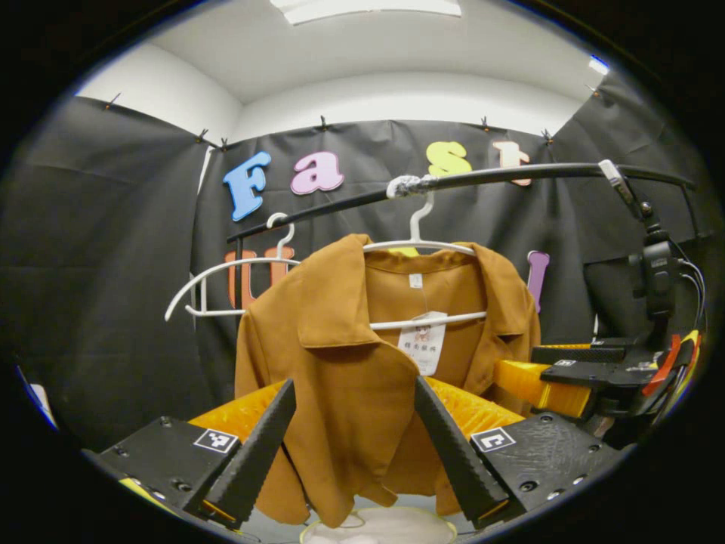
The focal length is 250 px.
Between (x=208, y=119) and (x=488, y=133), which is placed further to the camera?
(x=208, y=119)

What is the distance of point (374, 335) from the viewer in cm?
20.4

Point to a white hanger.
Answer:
(431, 245)

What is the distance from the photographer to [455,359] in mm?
262

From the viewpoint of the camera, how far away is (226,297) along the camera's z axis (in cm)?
84.0

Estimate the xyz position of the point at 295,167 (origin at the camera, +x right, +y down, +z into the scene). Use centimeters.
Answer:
(-26.8, -48.3, 87.0)

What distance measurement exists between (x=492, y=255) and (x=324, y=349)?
0.723ft

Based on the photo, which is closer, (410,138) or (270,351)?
(270,351)

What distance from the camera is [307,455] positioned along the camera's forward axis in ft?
0.61

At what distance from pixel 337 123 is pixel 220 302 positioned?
0.99m

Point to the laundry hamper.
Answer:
(379, 528)

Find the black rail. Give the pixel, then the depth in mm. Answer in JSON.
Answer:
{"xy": [525, 175], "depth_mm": 183}

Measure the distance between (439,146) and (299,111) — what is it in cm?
116.1

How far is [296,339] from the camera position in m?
0.21

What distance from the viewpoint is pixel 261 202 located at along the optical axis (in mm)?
866

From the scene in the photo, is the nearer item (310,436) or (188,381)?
(310,436)

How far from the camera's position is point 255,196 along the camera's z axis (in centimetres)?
87.0

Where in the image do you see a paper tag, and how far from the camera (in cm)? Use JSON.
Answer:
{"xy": [424, 344], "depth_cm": 25.4}

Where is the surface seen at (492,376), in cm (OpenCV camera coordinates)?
(15.6, 14.0, 23.2)

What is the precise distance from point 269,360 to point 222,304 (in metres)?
0.79

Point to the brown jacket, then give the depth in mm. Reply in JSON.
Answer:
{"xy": [360, 354], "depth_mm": 210}

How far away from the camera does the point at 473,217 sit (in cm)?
78.5
